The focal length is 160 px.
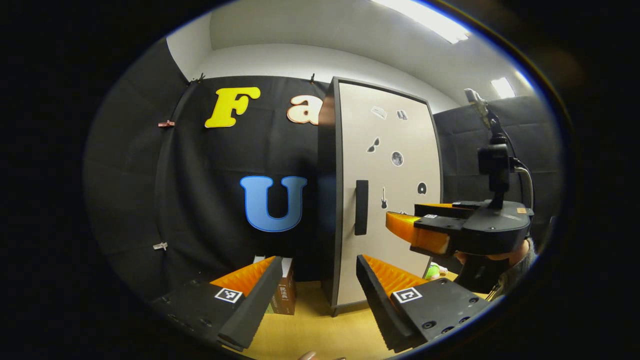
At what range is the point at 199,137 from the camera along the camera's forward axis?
2.175 feet

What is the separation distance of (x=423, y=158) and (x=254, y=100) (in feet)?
3.031

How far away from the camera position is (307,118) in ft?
2.934

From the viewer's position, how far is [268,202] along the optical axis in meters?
0.783

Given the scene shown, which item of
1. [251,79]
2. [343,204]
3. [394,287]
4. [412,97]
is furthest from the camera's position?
[251,79]

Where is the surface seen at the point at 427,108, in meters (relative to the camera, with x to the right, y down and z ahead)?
(0.433, -0.331, 0.460)

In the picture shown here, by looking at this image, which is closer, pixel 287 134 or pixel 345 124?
pixel 345 124

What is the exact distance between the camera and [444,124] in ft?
3.414

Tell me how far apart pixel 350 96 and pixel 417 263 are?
0.681m

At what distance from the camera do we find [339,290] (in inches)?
15.22

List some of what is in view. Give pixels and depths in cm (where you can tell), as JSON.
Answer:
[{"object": "wooden table", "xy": [310, 329]}, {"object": "black vertical handle", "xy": [361, 208], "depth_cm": 36.3}]

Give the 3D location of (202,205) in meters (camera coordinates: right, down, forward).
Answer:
(-0.596, 0.139, 0.658)

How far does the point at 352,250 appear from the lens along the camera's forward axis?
0.391 meters

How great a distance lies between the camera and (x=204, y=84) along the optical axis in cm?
65.5

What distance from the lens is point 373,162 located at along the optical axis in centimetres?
41.0

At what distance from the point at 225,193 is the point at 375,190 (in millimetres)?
694

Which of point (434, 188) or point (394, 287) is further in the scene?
point (434, 188)

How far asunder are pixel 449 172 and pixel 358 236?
3.891ft
